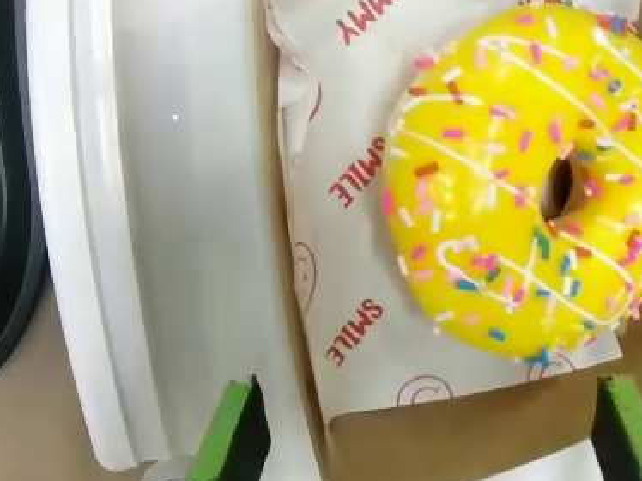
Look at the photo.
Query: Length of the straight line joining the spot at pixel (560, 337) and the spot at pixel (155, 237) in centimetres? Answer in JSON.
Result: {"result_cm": 10.4}
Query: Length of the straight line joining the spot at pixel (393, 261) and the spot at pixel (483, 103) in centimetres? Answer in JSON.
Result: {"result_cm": 5.2}
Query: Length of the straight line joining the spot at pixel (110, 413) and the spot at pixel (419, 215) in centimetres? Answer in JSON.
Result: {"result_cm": 8.6}
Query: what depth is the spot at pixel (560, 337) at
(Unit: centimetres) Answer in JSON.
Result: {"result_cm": 14.9}
